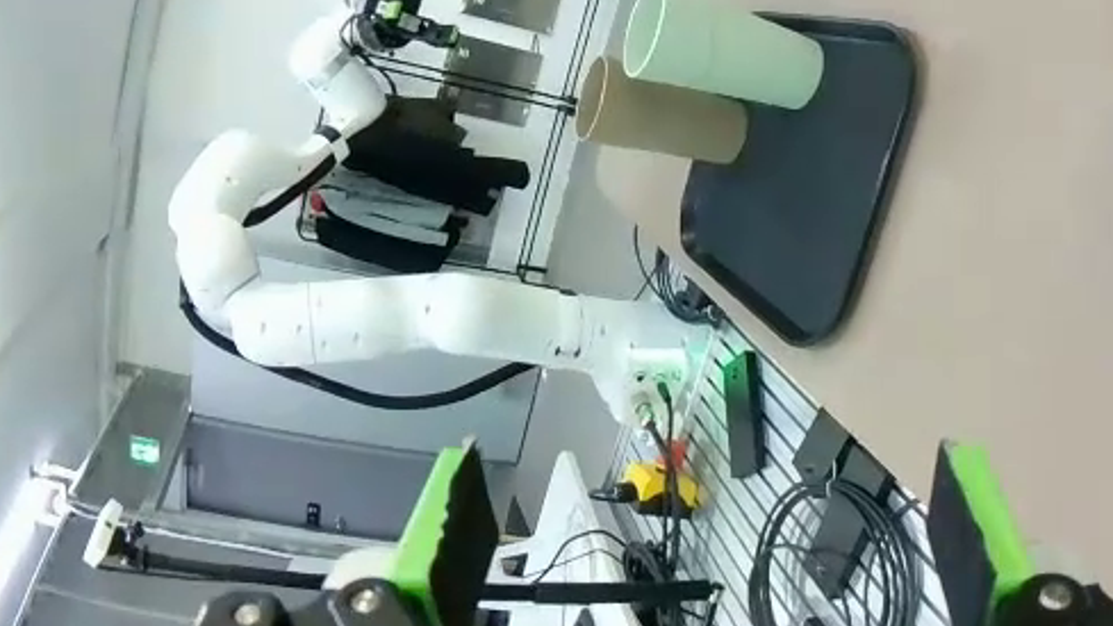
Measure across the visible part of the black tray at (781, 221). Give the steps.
Real size ≈ 26.5 cm
Edges: (749, 308), (842, 20)
Size in the image = √((842 − 749)² + (308 − 20)²) = 303 px
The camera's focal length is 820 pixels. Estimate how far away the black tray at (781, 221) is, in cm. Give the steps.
Distance = focal length × real size ÷ size in the image = 820 × 26.5 ÷ 303 = 71.7 cm
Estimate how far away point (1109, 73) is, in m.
0.407
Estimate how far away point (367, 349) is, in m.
1.012
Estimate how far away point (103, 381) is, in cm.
404.9
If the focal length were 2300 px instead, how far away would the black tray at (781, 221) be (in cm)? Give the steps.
Distance = focal length × real size ÷ size in the image = 2300 × 26.5 ÷ 303 = 201.2 cm
